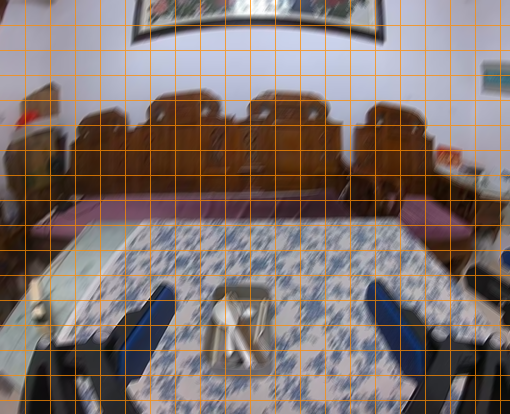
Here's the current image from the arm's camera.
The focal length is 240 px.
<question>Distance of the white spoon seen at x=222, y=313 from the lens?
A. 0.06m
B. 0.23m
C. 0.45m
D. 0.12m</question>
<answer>C</answer>
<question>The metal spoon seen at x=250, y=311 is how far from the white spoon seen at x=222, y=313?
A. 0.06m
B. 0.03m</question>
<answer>A</answer>
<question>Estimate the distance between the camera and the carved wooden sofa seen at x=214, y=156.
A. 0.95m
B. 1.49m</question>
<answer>B</answer>
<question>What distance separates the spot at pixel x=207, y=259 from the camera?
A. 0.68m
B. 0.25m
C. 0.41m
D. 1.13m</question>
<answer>A</answer>
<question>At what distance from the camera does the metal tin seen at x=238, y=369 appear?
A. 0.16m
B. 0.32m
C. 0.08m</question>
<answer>B</answer>
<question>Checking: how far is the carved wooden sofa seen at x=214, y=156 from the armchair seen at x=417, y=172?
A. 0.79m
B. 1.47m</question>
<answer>B</answer>
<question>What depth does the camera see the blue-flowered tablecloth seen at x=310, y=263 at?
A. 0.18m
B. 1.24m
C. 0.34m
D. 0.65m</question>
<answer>D</answer>
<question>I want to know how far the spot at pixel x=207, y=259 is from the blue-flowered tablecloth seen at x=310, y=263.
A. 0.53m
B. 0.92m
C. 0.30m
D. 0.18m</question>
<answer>C</answer>
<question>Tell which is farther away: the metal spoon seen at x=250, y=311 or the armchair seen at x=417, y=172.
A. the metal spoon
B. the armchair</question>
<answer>B</answer>
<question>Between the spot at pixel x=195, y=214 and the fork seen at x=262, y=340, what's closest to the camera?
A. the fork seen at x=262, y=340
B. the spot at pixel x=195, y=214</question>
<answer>A</answer>
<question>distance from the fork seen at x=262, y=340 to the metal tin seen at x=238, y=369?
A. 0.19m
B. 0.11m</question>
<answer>B</answer>
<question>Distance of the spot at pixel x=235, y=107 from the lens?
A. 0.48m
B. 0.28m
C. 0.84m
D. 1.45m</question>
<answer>D</answer>
